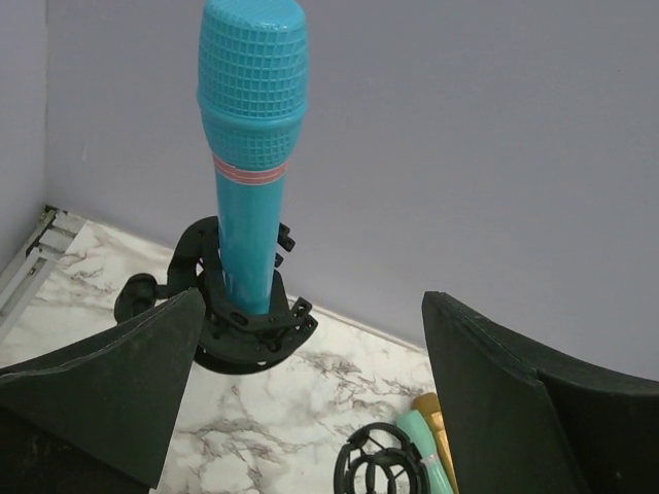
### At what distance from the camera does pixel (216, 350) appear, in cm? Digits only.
22.4

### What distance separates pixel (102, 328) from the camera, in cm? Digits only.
46.4

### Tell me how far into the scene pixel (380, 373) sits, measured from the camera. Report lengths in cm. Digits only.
64.1

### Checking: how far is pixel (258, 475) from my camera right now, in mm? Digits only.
468

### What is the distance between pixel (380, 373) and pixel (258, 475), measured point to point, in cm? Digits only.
24.7

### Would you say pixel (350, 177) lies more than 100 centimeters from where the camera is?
Nope

